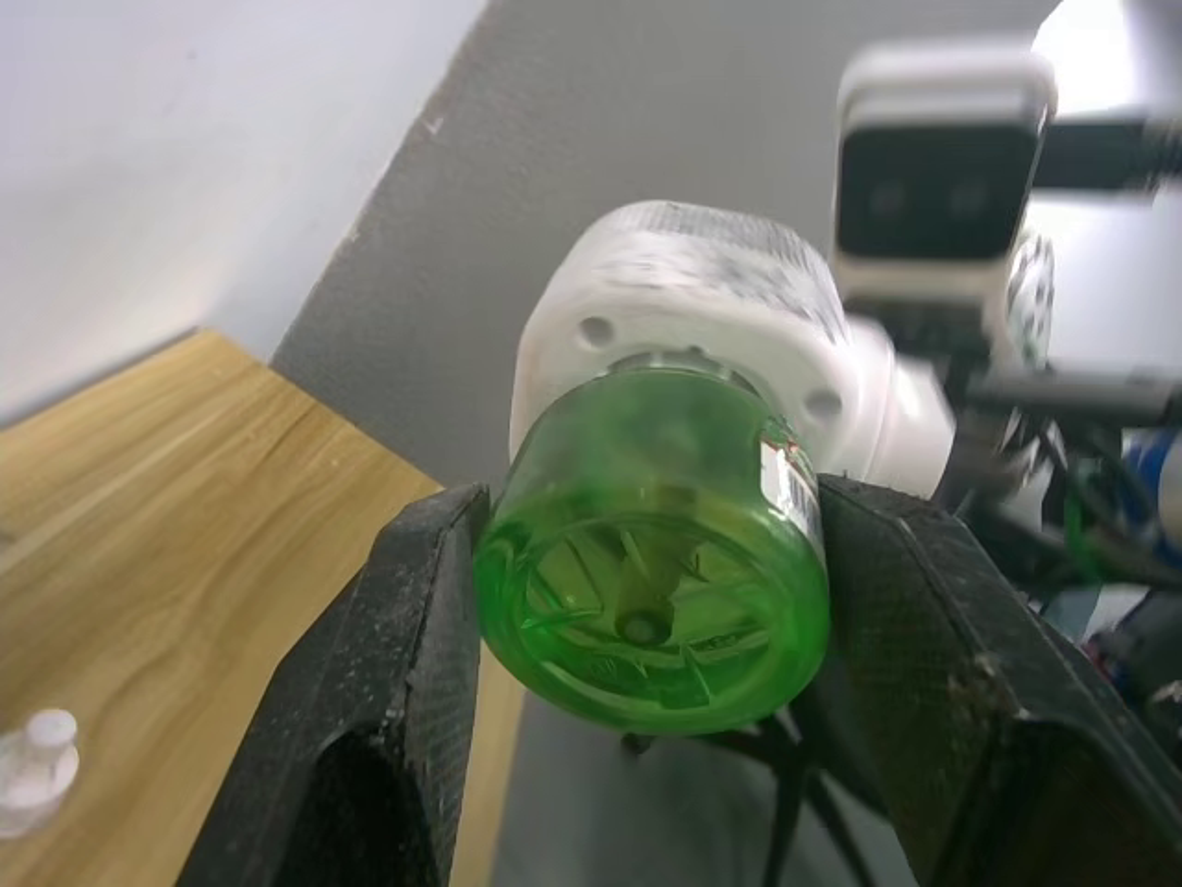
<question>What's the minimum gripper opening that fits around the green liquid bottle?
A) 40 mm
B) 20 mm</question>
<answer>A</answer>
